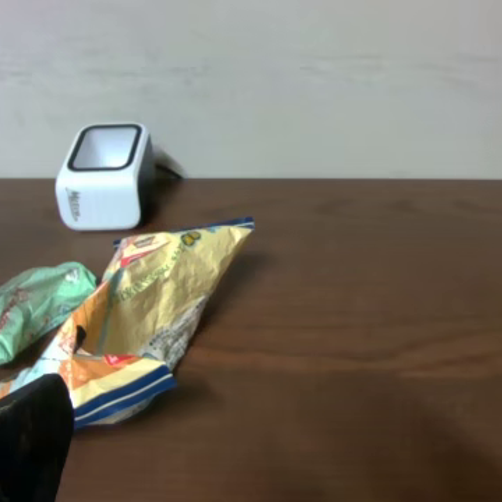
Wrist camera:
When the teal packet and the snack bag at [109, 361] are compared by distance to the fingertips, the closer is the snack bag.
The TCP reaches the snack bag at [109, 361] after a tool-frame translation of 107 mm to the left, 93 mm down and 134 mm forward.
